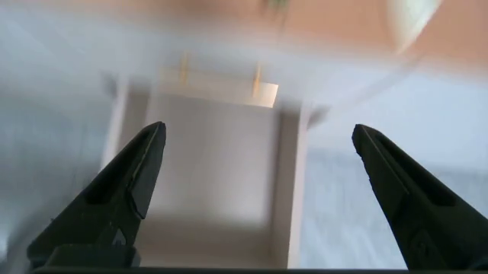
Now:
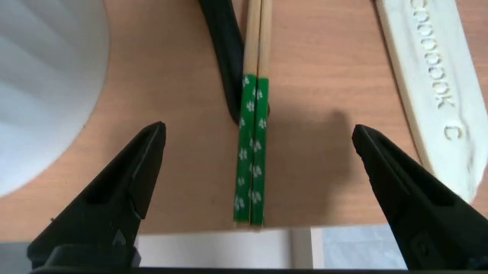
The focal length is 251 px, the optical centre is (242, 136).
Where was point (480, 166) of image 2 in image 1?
[428, 12]
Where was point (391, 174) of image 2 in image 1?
on the gripper
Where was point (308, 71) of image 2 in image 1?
out of view
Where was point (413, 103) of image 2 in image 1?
out of view
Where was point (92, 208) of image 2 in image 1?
on the gripper
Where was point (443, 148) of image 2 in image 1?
out of view
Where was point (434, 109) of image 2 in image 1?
out of view
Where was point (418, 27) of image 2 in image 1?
out of view
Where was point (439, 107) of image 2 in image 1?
out of view
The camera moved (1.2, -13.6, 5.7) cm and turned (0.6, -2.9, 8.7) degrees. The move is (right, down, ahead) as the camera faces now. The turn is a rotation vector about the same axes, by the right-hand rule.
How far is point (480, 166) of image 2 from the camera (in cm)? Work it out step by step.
Match in image 1: (428, 12)
Lens distortion: small
With the camera's turn undone = (428, 12) rotated by (-0.6, 2.9, -8.7) degrees = (425, -18)
Disparity in y = -18 - 166 = -184 px
Pixels from centre = -18 - 136 = -154 px
Depth = (focal length * move down - pixels from centre * move ahead) / disparity = (251 * (-13.6) - (-154) * 5.7) / (-184) = (-3413.6 - (-877.8)) / (-184) = -2535.8 / (-184) = 13.8 cm
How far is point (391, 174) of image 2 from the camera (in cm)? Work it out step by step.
Match in image 1: it moves with the camera, so can't triangulate
Estimated depth ≈ 9.4 cm
